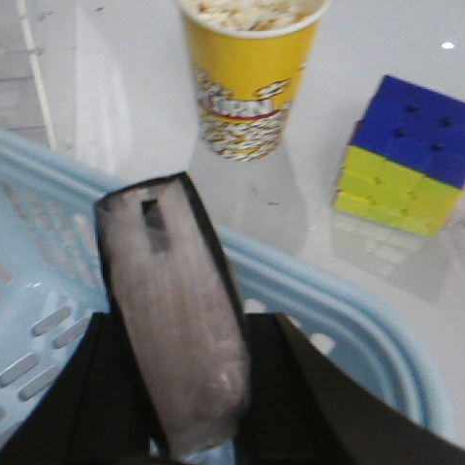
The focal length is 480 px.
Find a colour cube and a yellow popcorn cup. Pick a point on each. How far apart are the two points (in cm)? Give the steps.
Colour cube: pixel (411, 150), depth ≈ 37.1 cm
Yellow popcorn cup: pixel (247, 72), depth ≈ 35.8 cm
Gap across the image ≈ 14.0 cm
Depth gap = 37.1 - 35.8 = 1.3 cm
Distance = √(gap across the image² + depth gap²) = √(14.0² + 1.3²) = 14.1 cm
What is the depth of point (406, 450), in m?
0.071
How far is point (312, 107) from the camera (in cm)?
50.3
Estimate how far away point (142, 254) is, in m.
0.090
